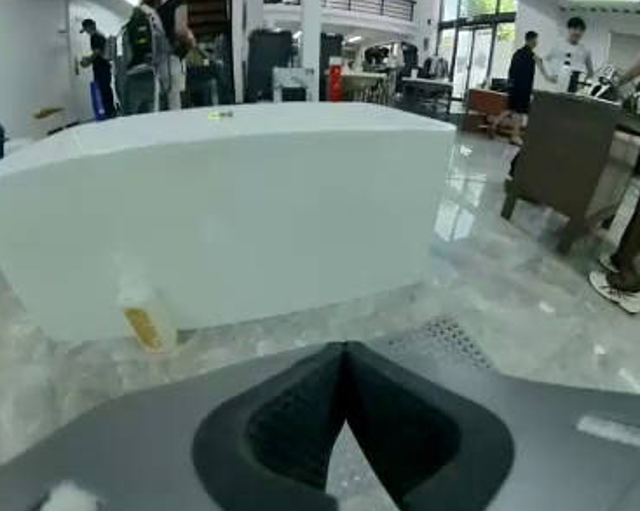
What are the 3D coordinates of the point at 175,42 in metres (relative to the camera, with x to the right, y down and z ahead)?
(-1.024, -1.380, 1.332)

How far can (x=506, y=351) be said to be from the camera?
660 mm

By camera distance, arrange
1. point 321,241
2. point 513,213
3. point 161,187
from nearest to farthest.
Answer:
point 161,187, point 321,241, point 513,213

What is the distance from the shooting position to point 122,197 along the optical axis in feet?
1.678

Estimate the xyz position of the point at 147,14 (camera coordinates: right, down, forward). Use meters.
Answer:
(-1.133, -1.426, 1.091)

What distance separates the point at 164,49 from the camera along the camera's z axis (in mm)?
1319

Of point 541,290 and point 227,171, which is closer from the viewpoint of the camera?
point 227,171

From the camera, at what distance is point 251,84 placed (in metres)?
2.901

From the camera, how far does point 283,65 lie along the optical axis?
275.3 cm

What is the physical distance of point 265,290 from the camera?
0.769m

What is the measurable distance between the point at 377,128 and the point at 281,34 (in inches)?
122.68

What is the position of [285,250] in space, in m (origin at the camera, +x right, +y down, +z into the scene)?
(-0.093, -0.013, 0.703)

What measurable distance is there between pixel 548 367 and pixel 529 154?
1.056 m

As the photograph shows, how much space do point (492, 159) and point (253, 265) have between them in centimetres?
278.7

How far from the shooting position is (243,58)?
2815mm

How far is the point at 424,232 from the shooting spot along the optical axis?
0.815 metres

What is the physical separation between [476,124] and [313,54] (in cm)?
305.9

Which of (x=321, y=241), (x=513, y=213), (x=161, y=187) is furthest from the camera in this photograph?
(x=513, y=213)

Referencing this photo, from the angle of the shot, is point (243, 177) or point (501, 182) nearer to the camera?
point (243, 177)

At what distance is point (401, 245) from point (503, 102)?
4.468m

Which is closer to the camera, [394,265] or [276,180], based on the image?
[276,180]

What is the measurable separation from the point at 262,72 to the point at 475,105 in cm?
347.4

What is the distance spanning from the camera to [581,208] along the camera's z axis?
2.835ft
